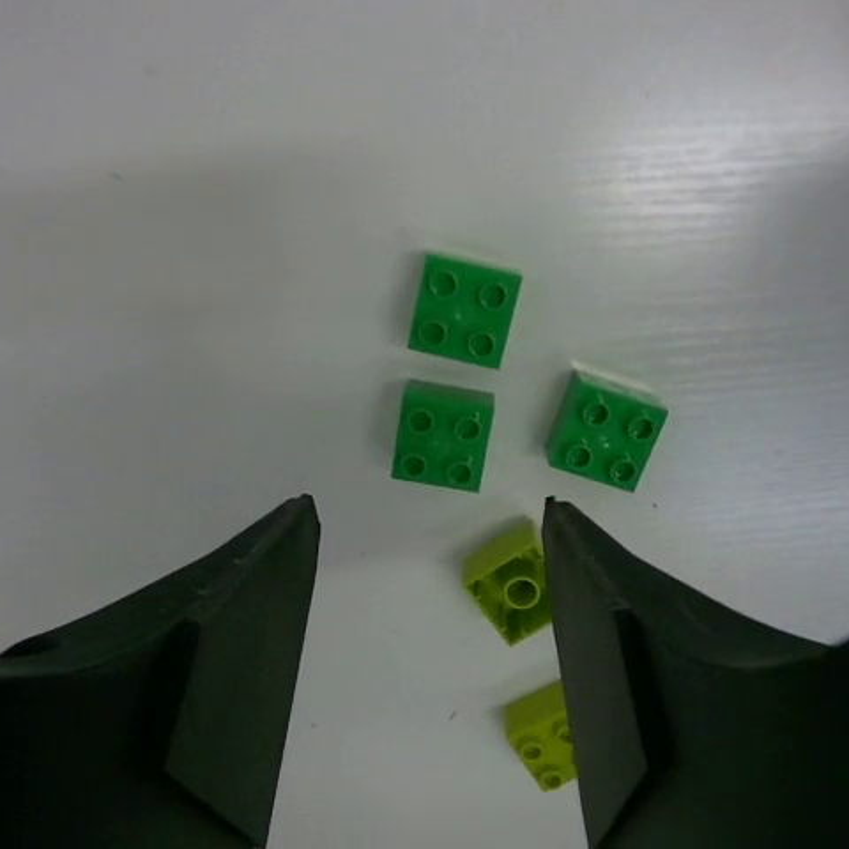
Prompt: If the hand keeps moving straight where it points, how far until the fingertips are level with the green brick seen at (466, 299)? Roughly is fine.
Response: Around 9 cm forward.

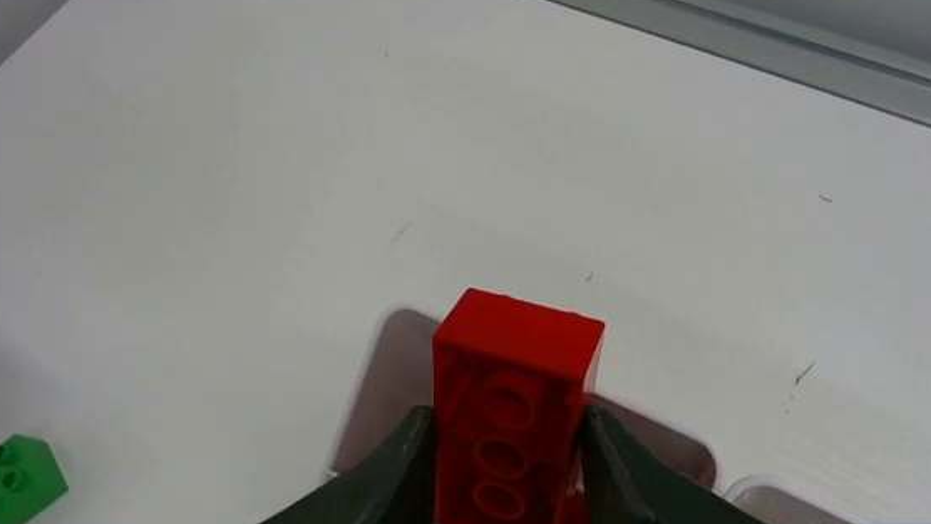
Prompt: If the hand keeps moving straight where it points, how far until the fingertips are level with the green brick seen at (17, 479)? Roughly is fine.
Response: Around 6 cm forward.

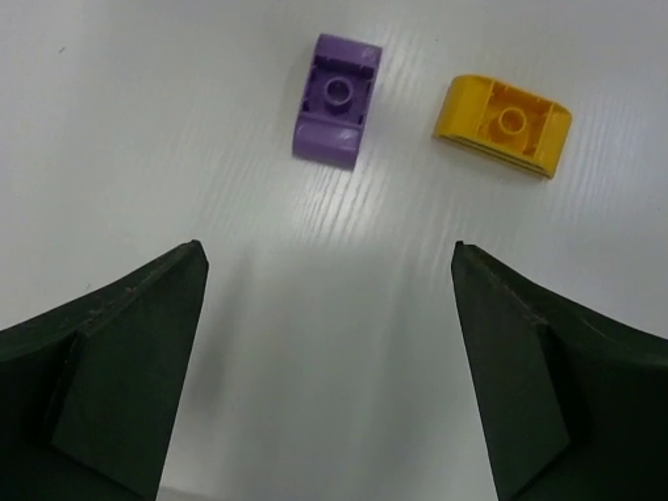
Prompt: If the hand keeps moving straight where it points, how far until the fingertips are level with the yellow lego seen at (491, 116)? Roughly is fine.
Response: Around 10 cm forward.

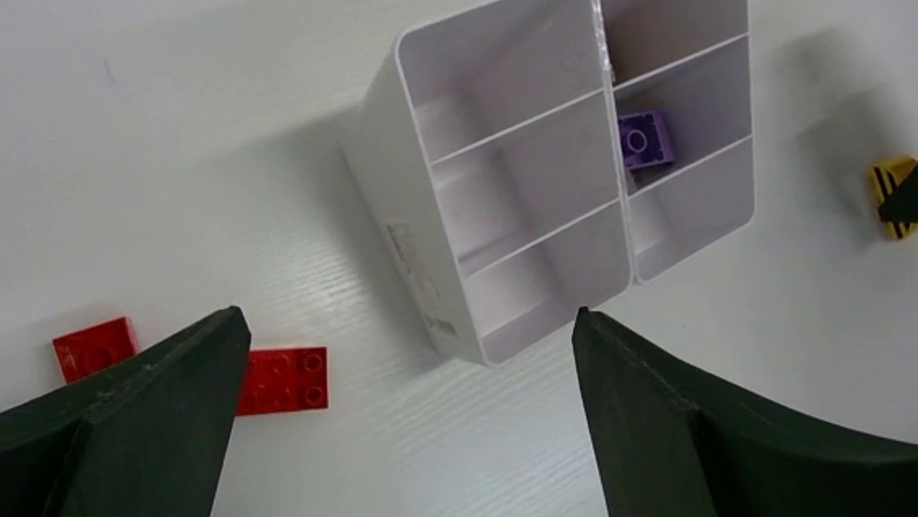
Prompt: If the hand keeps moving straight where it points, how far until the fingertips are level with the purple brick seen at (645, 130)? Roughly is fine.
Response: Around 21 cm forward.

